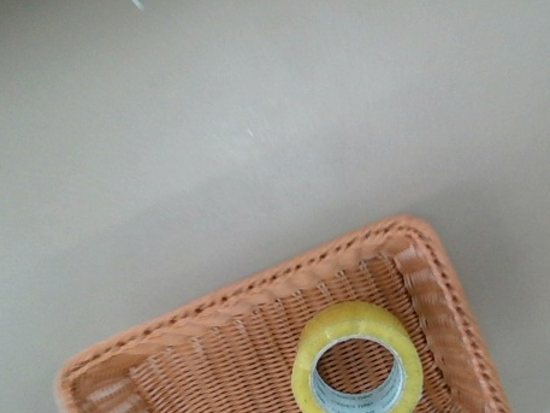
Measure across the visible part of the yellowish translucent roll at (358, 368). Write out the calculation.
Physical size ≈ 10.5 cm
Endpoints: (296, 400), (412, 342)
Size in the image = sqrt((412 - 296)^2 + (400 - 342)^2) = 130 px
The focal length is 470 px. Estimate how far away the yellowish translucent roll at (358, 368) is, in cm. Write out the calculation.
Depth = focal length * physical size / size in the image = 470 * 10.5 / 130 = 38.0 cm
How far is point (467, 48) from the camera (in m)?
0.410
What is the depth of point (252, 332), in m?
0.436
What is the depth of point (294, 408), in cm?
44.8
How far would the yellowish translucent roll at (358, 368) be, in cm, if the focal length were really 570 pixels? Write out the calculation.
Depth = focal length * physical size / size in the image = 570 * 10.5 / 130 = 46.0 cm
